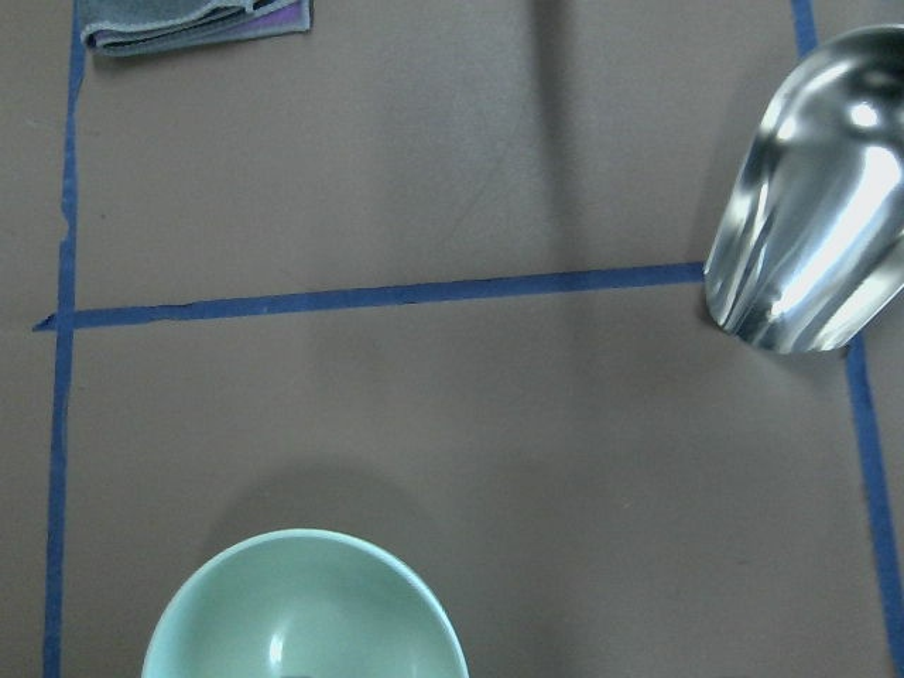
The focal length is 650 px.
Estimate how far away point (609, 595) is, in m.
0.307
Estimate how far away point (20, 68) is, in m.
0.384
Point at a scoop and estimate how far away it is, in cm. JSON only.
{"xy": [805, 262], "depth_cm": 30.1}
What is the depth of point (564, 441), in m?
0.319
